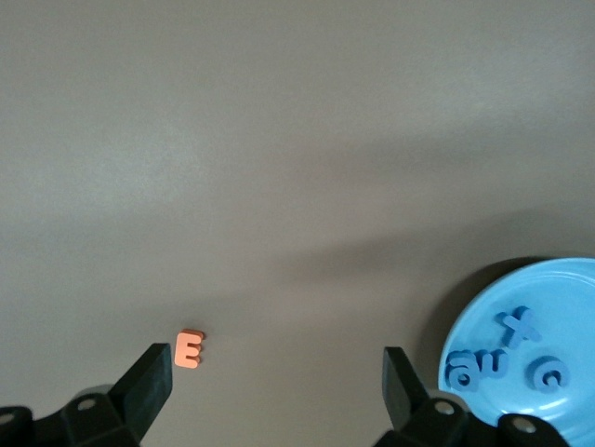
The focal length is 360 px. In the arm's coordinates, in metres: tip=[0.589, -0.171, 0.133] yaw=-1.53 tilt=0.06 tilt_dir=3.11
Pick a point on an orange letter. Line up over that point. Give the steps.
Orange letter: at (189, 340)
Spot straight below the gripper: (289, 275)
Error right in the image: about -0.086 m
Error up in the image: about -0.054 m
Image right, in the arm's axes = (cos(yaw), sin(yaw)) = (cos(-1.53), sin(-1.53)) = (0.041, -0.999)
Image up, in the arm's axes = (-sin(yaw), cos(yaw)) = (0.999, 0.041)
Move = error right * image right + error up * image up = -0.086 * (0.041, -0.999) + (-0.054) * (0.999, 0.041) = (-0.057, 0.084) m
New position = tip + move = (0.589, -0.171) + (-0.057, 0.084) = (0.532, -0.087) m
Length of the move = sqrt((-0.057)^2 + 0.084^2) = 0.102 m
Lined up to begin with (within 0.02 m)? 0.102 >= 0.02, so no
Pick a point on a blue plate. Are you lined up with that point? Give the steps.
Blue plate: at (519, 351)
Spot straight below the gripper: (289, 275)
Error right in the image: about 0.198 m
Error up in the image: about -0.072 m
Image right, in the arm's axes = (cos(yaw), sin(yaw)) = (cos(-1.53), sin(-1.53)) = (0.041, -0.999)
Image up, in the arm's axes = (-sin(yaw), cos(yaw)) = (0.999, 0.041)
Move = error right * image right + error up * image up = 0.198 * (0.041, -0.999) + (-0.072) * (0.999, 0.041) = (-0.064, -0.201) m
New position = tip + move = (0.589, -0.171) + (-0.064, -0.201) = (0.525, -0.372) m
Length of the move = sqrt((-0.064)^2 + (-0.201)^2) = 0.211 m
Lined up (within 0.02 m)? 0.211 >= 0.02, so no
